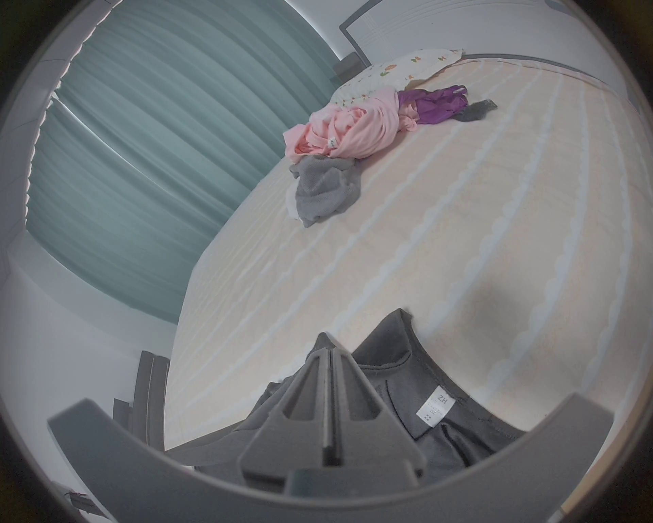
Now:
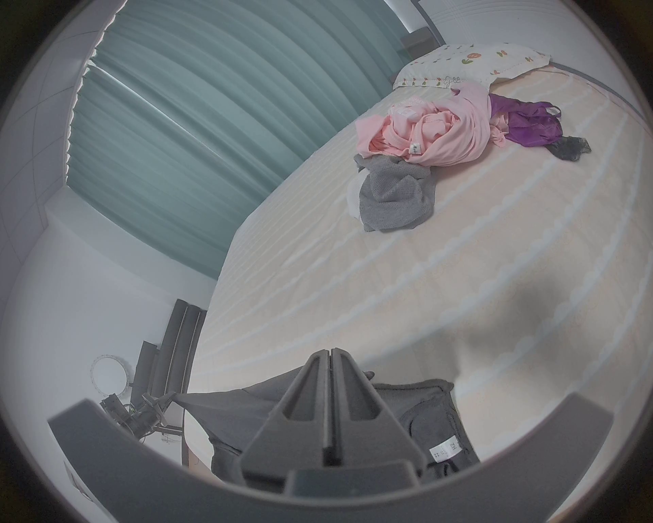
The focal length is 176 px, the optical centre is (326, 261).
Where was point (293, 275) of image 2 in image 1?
[246, 287]
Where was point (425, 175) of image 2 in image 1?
[348, 165]
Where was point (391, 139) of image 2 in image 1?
[313, 141]
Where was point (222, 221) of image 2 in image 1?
[178, 262]
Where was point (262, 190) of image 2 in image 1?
[214, 224]
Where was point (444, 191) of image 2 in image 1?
[367, 176]
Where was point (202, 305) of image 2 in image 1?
[166, 354]
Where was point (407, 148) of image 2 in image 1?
[326, 145]
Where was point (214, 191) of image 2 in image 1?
[168, 230]
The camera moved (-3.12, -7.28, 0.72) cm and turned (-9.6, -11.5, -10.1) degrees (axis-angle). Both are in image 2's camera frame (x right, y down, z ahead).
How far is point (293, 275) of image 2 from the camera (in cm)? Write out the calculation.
Same point in image 1: (246, 287)
Lens distortion: small
Corrected for the turn = (246, 287) rotated by (9.6, 11.5, 10.1) degrees = (285, 246)
Shift in y = 246 − 275 = -29 px
Pixels from centre = 246 − 261 = -15 px
Depth = (focal length × move down − pixels from centre × move ahead) ÷ shift = (176 × (-7.28) − (-15) × 0.72) ÷ (-29) = (-1281.28 − (-10.8)) ÷ (-29) = -1270.48 ÷ (-29) = 43.8 cm
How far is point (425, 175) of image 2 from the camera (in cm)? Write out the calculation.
Same point in image 1: (348, 165)
Lens distortion: too large to triangulate
Depth ≈ 25.2 cm
